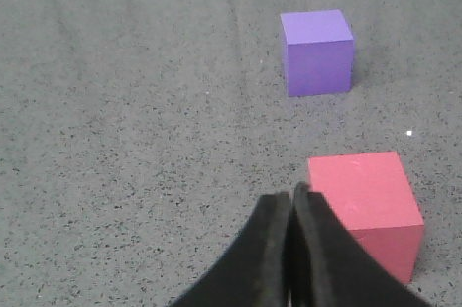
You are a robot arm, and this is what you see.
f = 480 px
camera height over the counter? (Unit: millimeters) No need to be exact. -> roughly 283mm
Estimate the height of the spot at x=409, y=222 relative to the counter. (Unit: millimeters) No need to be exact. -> roughly 59mm
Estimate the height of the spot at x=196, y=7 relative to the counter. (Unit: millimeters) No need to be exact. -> roughly 0mm
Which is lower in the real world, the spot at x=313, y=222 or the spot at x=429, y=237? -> the spot at x=429, y=237
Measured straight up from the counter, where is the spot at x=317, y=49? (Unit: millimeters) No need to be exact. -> roughly 52mm
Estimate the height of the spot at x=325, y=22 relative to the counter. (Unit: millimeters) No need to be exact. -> roughly 60mm
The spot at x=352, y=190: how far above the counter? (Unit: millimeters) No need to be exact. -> roughly 59mm
